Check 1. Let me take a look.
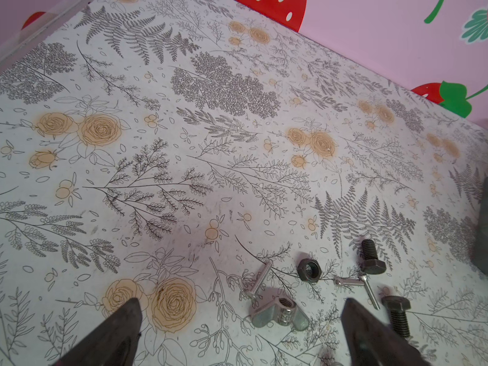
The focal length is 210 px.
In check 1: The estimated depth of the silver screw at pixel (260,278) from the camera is 20 centimeters.
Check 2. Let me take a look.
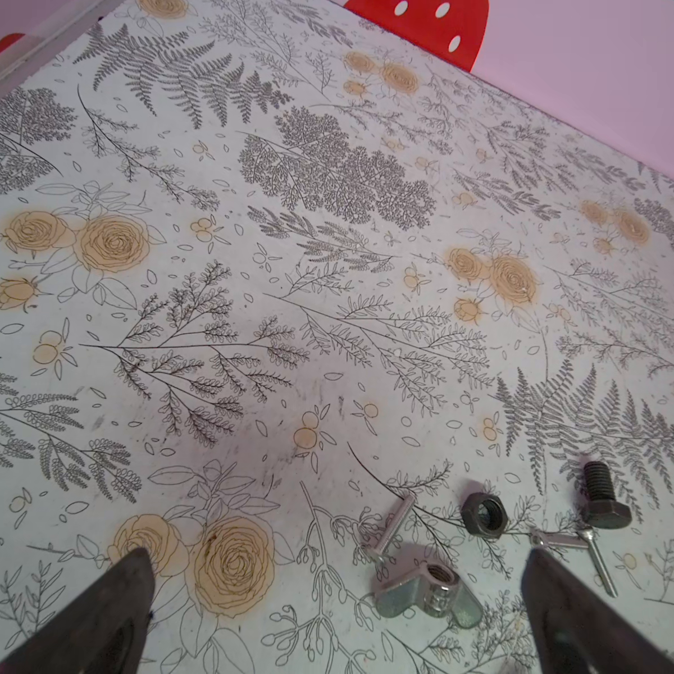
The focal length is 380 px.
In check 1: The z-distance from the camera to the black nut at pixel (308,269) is 21 centimeters.
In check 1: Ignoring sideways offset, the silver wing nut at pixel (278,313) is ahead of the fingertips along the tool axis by 5 centimeters.
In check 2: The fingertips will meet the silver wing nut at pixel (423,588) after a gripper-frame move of 4 centimeters right, 9 centimeters down and 5 centimeters forward.
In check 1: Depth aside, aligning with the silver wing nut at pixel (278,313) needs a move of 3 centimeters right and 8 centimeters down.
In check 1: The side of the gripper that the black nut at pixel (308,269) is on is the right.
